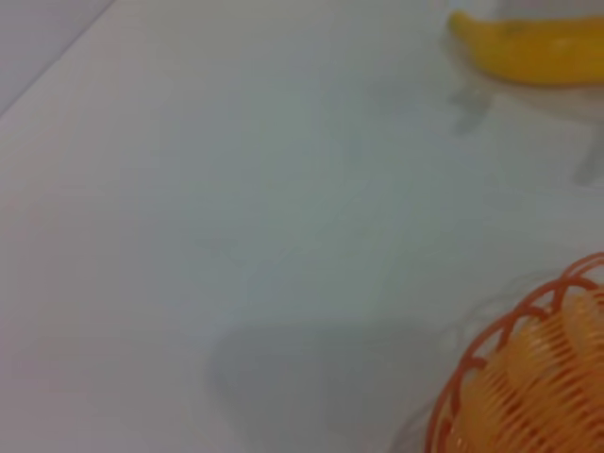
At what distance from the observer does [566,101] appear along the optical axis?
1.185 ft

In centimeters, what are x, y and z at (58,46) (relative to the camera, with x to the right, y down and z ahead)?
(-17.7, -13.7, 43.4)

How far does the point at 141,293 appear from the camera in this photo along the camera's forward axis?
1.024 ft

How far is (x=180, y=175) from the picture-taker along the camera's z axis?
363mm

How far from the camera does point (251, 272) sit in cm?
31.2

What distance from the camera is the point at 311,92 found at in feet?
1.302

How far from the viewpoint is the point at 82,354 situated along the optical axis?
0.293 metres

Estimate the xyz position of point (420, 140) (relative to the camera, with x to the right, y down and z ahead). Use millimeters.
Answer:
(77, -55, 355)

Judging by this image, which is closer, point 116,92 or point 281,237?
point 281,237

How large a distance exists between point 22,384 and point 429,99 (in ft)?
0.950

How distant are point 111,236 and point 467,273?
0.201 metres

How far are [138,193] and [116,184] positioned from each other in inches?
0.71

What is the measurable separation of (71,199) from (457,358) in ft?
0.811

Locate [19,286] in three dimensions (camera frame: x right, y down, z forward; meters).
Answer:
(-0.154, 0.032, 0.324)

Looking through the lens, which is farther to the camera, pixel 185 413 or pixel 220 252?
pixel 220 252

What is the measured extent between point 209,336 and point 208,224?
0.073m

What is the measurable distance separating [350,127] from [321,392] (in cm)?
17.7

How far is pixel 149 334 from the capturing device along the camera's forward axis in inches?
11.64

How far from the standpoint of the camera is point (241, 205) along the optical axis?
0.342 meters

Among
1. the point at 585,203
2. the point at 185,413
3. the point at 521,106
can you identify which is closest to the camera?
the point at 185,413

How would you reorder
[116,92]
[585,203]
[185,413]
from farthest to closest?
[116,92] > [585,203] > [185,413]

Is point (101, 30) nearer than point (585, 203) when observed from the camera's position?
No

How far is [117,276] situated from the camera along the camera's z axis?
32.1cm
